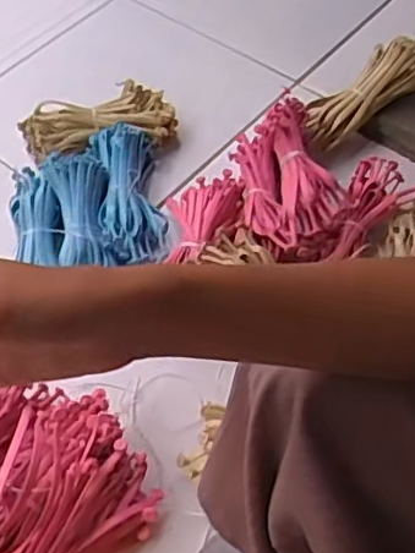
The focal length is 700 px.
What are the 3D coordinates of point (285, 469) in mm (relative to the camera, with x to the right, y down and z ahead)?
(44, 109, 405)

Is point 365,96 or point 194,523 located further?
point 365,96

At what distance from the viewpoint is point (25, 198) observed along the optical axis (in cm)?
90.3

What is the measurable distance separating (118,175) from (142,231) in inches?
3.82

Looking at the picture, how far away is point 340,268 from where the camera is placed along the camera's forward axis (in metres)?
0.352

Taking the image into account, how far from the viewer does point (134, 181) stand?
36.32 inches

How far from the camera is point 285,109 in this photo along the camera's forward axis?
34.48 inches

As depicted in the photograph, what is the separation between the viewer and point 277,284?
33.8 centimetres

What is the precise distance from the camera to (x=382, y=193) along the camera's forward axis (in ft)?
2.811

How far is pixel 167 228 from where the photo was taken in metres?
0.894

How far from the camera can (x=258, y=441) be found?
435mm

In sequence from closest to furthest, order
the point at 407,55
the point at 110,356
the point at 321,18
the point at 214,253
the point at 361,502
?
the point at 110,356 → the point at 361,502 → the point at 214,253 → the point at 407,55 → the point at 321,18

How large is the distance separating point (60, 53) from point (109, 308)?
97.3 centimetres

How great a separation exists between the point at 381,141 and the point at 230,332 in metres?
0.693

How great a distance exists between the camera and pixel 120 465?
710mm

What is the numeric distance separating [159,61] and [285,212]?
0.576 m

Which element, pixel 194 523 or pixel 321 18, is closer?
pixel 194 523

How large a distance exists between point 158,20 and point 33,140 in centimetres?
36.1

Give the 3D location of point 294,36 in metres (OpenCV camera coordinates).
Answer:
(0.173, -0.480, 1.378)

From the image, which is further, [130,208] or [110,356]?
[130,208]

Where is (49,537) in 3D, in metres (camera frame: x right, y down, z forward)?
(-0.146, 0.242, 0.667)

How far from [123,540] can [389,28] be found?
88.0 centimetres

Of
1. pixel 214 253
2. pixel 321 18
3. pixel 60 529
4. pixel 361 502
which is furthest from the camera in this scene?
pixel 321 18
